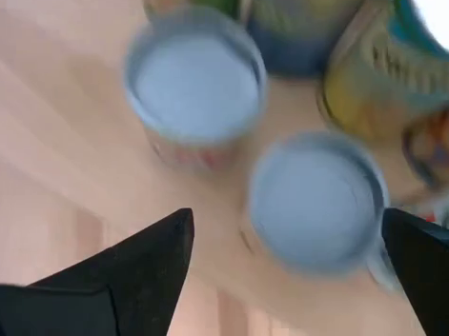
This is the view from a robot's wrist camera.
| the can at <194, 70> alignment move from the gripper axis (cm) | left by 4 and up by 5 |
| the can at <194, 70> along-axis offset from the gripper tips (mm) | 54 |
